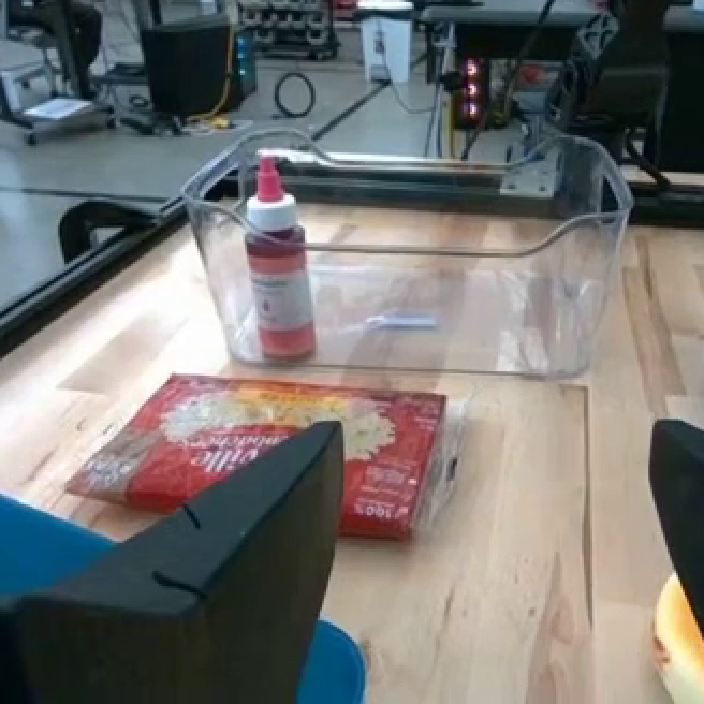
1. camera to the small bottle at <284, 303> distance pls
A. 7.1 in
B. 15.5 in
B. 15.5 in
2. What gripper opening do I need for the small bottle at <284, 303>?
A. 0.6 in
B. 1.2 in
B. 1.2 in
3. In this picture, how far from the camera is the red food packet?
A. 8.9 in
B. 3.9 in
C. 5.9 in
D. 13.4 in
D. 13.4 in
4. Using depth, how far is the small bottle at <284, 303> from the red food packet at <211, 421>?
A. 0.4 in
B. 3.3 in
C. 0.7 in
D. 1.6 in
B. 3.3 in
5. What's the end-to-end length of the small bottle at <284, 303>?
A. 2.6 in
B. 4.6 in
B. 4.6 in
